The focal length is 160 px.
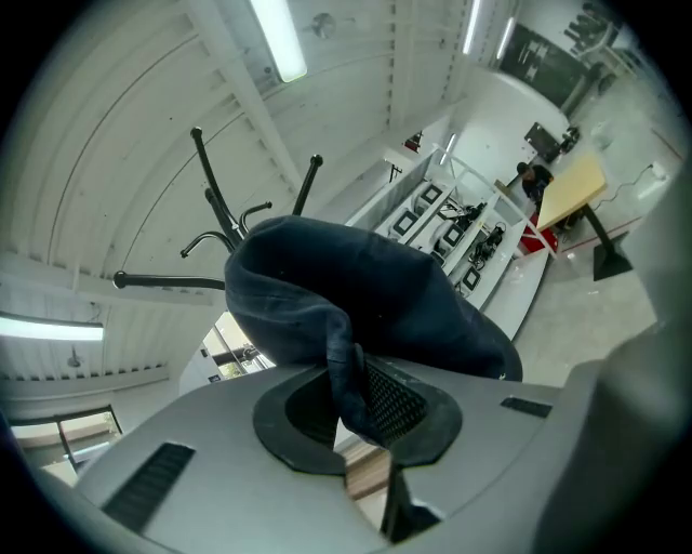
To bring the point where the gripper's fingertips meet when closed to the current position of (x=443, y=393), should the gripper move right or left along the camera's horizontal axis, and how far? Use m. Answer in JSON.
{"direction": "right", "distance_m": 0.032}

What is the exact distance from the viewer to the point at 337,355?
84 mm

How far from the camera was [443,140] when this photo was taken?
11.273 ft

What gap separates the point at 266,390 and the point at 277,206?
82.28 inches

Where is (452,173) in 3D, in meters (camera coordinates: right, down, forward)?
(1.288, -1.277, 1.637)

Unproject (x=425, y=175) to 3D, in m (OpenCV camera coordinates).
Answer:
(0.986, -1.296, 1.803)

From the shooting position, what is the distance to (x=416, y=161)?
139.6cm

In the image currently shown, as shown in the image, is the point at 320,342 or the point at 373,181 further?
the point at 373,181

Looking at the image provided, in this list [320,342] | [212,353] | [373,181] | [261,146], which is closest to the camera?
[320,342]

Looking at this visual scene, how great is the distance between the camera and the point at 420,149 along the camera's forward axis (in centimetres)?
395.1

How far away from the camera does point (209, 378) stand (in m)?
2.250

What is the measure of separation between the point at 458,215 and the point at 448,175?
646 mm

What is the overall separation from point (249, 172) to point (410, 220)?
152.9cm

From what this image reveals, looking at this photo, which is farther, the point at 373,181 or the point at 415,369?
the point at 373,181

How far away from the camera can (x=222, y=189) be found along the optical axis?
1.119 meters

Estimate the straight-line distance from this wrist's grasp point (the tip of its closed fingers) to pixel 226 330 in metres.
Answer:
5.329

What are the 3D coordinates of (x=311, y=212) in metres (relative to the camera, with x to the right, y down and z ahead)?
(-0.475, -0.815, 1.987)

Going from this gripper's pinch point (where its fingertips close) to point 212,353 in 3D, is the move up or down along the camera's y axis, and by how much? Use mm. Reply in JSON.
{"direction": "down", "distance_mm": 1728}

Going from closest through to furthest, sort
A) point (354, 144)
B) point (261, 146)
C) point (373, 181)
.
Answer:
point (261, 146) < point (354, 144) < point (373, 181)

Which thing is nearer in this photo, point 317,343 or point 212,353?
point 317,343

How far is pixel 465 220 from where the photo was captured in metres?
1.414

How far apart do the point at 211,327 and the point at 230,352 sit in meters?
2.368

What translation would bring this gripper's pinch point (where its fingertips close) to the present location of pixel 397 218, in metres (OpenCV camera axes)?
(0.428, -0.577, 1.284)

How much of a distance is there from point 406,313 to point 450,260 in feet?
4.473

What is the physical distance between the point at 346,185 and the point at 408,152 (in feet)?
3.334

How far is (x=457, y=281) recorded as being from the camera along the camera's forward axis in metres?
1.271

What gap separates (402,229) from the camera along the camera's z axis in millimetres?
1370
